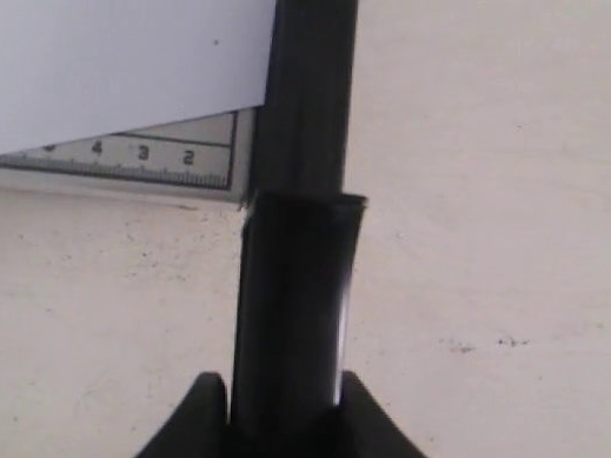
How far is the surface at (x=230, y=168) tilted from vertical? Around 85 degrees
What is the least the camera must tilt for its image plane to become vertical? Around 82 degrees
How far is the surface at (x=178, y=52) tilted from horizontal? Around 1 degree
